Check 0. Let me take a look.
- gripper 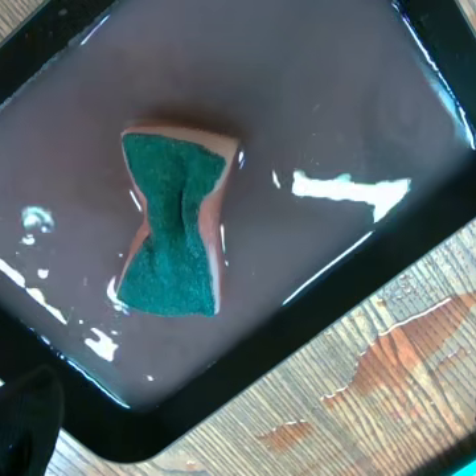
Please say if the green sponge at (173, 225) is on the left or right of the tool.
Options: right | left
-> left
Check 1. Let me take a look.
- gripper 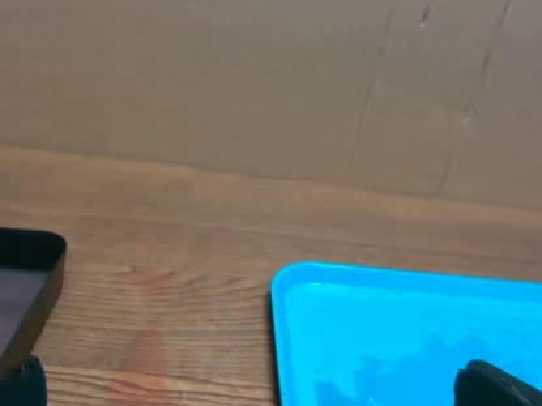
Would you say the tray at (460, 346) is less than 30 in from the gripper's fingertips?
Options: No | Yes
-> Yes
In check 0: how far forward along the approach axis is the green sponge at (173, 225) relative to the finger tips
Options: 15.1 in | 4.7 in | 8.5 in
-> 4.7 in
